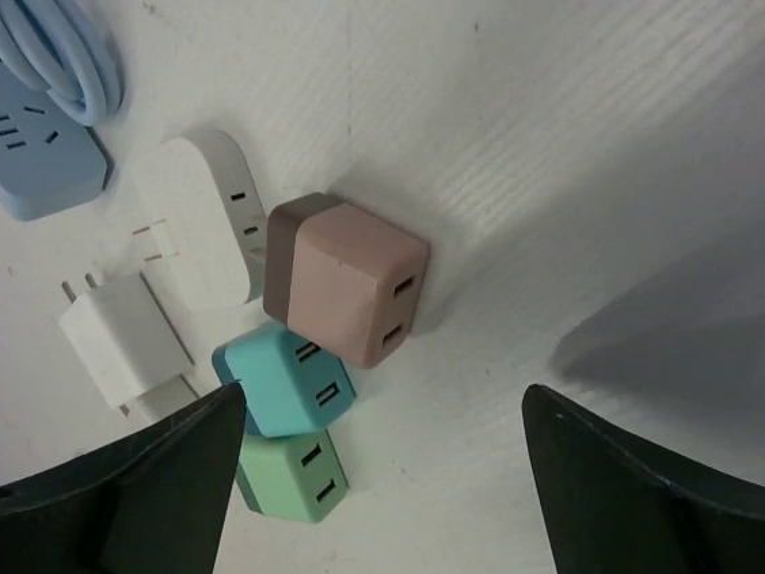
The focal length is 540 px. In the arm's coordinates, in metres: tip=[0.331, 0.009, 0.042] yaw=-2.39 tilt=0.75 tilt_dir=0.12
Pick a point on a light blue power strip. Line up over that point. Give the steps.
Light blue power strip: at (44, 163)
Spot straight below the gripper: (447, 351)
Offset right in the image ~ -0.181 m
Offset up in the image ~ 0.048 m
Image right, in the arm's axes = (cos(yaw), sin(yaw)) = (cos(-2.39), sin(-2.39)) = (-0.731, -0.683)
Image up, in the arm's axes = (-sin(yaw), cos(yaw)) = (0.683, -0.731)
Move = offset right * image right + offset up * image up = -0.181 * (-0.731, -0.683) + 0.048 * (0.683, -0.731) = (0.165, 0.089) m
New position = tip + move = (0.331, 0.009) + (0.165, 0.089) = (0.496, 0.098) m
Length of the move = sqrt(0.165**2 + 0.089**2) = 0.187 m
Lined up before the move (within 0.02 m)? 0.187 >= 0.02, so no
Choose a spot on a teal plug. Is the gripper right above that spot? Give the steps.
Teal plug: at (297, 387)
Spot straight below the gripper: (447, 351)
Offset right in the image ~ -0.045 m
Offset up in the image ~ -0.018 m
Image right, in the arm's axes = (cos(yaw), sin(yaw)) = (cos(-2.39), sin(-2.39)) = (-0.731, -0.683)
Image up, in the arm's axes = (-sin(yaw), cos(yaw)) = (0.683, -0.731)
Move = offset right * image right + offset up * image up = -0.045 * (-0.731, -0.683) + (-0.018) * (0.683, -0.731) = (0.021, 0.044) m
New position = tip + move = (0.331, 0.009) + (0.021, 0.044) = (0.352, 0.053) m
Length of the move = sqrt(0.021**2 + 0.044**2) = 0.049 m
Lined up (within 0.02 m)? 0.049 >= 0.02, so no
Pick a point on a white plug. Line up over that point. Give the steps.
White plug: at (197, 190)
Spot straight below the gripper: (447, 351)
Offset right in the image ~ -0.093 m
Offset up in the image ~ 0.044 m
Image right, in the arm's axes = (cos(yaw), sin(yaw)) = (cos(-2.39), sin(-2.39)) = (-0.731, -0.683)
Image up, in the arm's axes = (-sin(yaw), cos(yaw)) = (0.683, -0.731)
Move = offset right * image right + offset up * image up = -0.093 * (-0.731, -0.683) + 0.044 * (0.683, -0.731) = (0.098, 0.031) m
New position = tip + move = (0.331, 0.009) + (0.098, 0.031) = (0.429, 0.040) m
Length of the move = sqrt(0.098**2 + 0.031**2) = 0.103 m
Lined up before the move (within 0.02 m)? 0.103 >= 0.02, so no
